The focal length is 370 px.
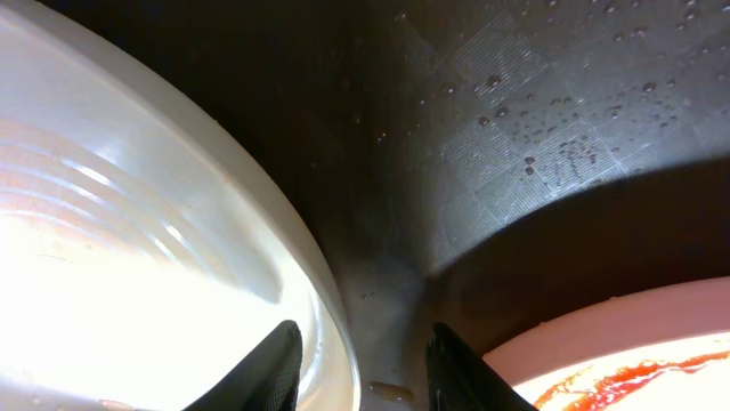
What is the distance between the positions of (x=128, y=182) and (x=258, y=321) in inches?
2.15

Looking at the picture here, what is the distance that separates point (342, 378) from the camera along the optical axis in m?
0.12

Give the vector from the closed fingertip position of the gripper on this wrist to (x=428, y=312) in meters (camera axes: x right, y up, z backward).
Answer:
(0.019, 0.005, -0.008)

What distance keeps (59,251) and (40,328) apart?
4.7 cm

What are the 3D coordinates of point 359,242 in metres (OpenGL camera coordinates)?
(0.000, -0.010, -0.092)

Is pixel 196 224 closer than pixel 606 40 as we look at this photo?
No

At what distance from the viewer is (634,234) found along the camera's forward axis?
0.08m

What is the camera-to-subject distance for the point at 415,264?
0.09 meters

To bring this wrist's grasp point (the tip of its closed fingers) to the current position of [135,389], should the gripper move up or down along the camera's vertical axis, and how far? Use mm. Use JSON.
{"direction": "down", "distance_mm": 40}

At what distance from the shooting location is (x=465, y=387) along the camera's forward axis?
0.06m

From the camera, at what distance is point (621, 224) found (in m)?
0.08

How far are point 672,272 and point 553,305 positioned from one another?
0.03 m

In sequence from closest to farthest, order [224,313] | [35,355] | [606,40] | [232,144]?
[606,40]
[232,144]
[224,313]
[35,355]

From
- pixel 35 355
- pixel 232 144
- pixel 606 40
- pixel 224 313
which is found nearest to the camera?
pixel 606 40

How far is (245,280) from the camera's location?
0.345ft

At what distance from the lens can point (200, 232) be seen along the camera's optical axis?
9.8cm

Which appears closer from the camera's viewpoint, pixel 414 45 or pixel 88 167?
pixel 414 45

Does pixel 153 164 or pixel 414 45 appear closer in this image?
pixel 414 45

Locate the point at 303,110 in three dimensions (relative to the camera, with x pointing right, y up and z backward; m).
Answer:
(-0.012, 0.019, -0.074)

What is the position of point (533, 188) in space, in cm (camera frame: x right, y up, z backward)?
(3.6, 0.3, -7.8)

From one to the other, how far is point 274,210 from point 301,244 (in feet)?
0.04

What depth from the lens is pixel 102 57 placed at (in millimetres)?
75

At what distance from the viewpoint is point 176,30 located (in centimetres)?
6.9

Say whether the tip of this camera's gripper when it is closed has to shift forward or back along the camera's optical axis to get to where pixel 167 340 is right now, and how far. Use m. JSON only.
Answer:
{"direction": "forward", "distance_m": 0.034}

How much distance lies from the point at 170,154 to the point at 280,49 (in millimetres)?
37

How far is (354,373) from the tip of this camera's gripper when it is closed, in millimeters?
22

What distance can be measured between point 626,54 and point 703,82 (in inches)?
0.57
